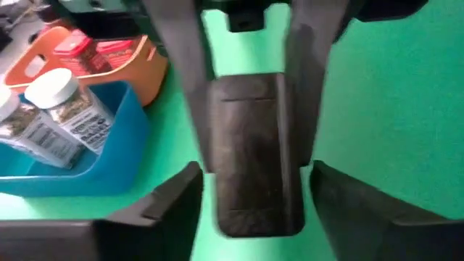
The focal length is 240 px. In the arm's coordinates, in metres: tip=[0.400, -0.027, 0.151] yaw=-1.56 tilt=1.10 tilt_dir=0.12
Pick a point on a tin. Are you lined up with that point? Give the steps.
Tin: pixel (253, 151)
Going straight down, the gripper lands at: (255, 173)
Offset right in the image ≈ 0.003 m
Offset up in the image ≈ -0.013 m (as if seen from straight overhead; perspective puts the point's pixel above the landing spot)
Image right, in the arm's axes = (cos(yaw), sin(yaw)) = (cos(-1.56), sin(-1.56)) = (0.011, -1.000)
Image up, in the arm's axes = (-sin(yaw), cos(yaw)) = (1.000, 0.011)
Move = offset right · image right + offset up · image up = 0.003 · (0.011, -1.000) + (-0.013) · (1.000, 0.011) = (-0.013, -0.003) m
Target = tip + move = (0.400, -0.027) + (-0.013, -0.003) = (0.387, -0.030) m
Distance to move = √((-0.013)² + (-0.003)²) = 0.013 m
Lined up (within 0.02 m)? 0.013 < 0.02, so yes
